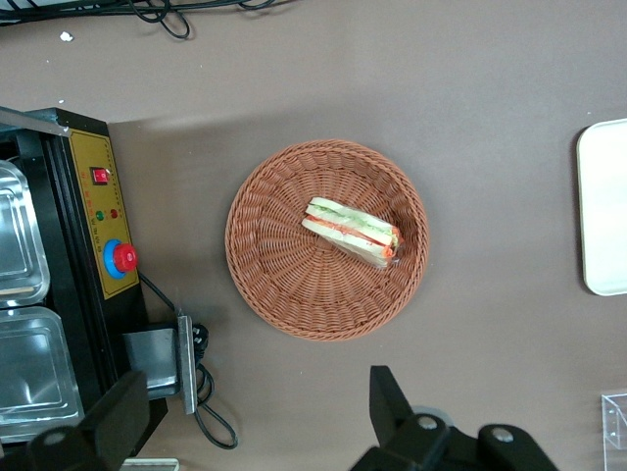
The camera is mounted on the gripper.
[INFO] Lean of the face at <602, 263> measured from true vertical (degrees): 88
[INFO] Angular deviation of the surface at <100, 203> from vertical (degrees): 2
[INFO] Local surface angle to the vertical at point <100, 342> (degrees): 47
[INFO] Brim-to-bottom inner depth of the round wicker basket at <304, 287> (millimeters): 44
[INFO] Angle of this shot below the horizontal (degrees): 82
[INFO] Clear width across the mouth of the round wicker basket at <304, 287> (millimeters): 275
